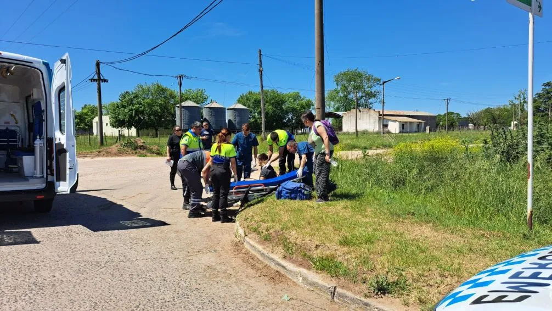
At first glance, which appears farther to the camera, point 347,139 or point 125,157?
point 347,139

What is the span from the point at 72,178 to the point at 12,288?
115 inches

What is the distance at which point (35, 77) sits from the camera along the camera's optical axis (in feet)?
25.9

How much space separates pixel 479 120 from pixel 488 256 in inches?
646

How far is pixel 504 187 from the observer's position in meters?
6.73

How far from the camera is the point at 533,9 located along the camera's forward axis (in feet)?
15.7

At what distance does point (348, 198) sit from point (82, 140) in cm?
3784

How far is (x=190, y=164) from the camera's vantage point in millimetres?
7250

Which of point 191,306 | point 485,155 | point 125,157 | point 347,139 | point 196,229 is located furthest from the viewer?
point 347,139

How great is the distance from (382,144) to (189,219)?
21.3 m

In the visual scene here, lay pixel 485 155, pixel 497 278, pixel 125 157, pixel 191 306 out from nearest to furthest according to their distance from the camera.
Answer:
pixel 497 278
pixel 191 306
pixel 485 155
pixel 125 157

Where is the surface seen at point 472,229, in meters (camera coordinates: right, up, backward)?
(2.74, -1.03, -5.18)

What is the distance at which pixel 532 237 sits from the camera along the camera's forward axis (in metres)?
4.82

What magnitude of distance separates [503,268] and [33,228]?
22.6 feet

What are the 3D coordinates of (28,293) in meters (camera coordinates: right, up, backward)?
(-2.54, -1.41, -3.80)

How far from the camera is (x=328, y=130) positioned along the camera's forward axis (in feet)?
22.7

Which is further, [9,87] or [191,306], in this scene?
[9,87]

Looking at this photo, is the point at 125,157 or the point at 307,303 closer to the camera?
the point at 307,303

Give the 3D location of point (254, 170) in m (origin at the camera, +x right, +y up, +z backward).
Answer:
(-0.84, -0.58, -14.32)

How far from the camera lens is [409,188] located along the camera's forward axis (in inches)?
320

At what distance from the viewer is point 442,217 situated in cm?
581

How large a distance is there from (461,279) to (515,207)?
3359 mm

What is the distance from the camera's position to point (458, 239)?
15.6ft
